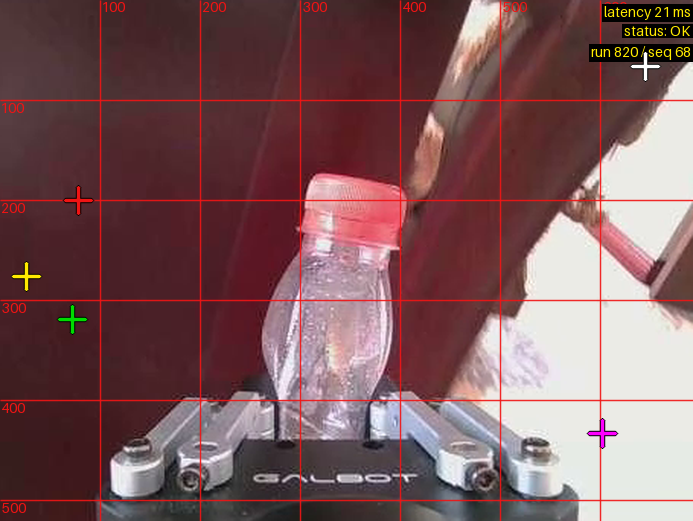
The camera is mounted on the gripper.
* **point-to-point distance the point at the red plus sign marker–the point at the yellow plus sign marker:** 5.7 in.
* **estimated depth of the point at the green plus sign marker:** 32.5 in.
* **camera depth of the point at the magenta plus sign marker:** 48.2 in.
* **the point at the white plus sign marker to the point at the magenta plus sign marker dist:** 42.5 in.
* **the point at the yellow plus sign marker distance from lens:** 31.4 in.
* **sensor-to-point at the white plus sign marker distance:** 11.9 in.
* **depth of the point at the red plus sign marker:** 29.9 in.
